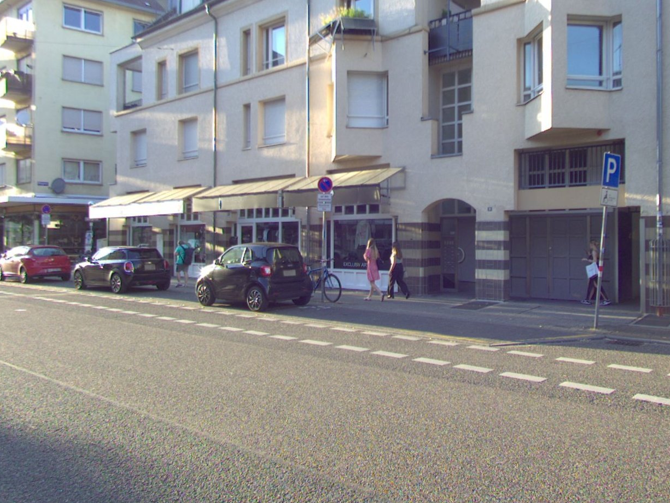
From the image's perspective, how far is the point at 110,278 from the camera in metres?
17.2

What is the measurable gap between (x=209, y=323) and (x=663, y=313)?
929cm

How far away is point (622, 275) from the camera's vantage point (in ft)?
43.3

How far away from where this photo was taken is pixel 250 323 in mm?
10989

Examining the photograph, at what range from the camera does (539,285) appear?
1444cm

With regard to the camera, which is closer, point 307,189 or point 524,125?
point 524,125

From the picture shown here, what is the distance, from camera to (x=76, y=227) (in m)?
34.5

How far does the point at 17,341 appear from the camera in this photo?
8526mm

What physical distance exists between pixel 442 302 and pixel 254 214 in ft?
29.4

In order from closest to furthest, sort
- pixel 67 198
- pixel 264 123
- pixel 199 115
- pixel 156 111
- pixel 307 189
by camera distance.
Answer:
1. pixel 307 189
2. pixel 264 123
3. pixel 199 115
4. pixel 156 111
5. pixel 67 198

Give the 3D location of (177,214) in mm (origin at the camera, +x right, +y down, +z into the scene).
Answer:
(-5879, -1353, 20926)

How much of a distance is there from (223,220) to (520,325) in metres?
13.5

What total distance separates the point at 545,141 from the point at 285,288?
280 inches

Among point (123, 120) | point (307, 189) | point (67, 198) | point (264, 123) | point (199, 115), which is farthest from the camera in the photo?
point (67, 198)

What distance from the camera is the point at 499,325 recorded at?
10.4m

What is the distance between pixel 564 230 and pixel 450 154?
4.43 metres

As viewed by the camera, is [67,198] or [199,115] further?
[67,198]

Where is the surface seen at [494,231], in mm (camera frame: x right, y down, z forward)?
(4084, -503, 13734)

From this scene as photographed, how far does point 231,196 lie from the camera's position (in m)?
21.3

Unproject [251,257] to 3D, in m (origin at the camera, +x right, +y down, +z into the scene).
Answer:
(-1.92, 0.13, 12.90)

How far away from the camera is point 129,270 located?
55.7 ft

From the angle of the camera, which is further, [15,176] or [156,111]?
[15,176]

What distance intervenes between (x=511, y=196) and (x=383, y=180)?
427 centimetres
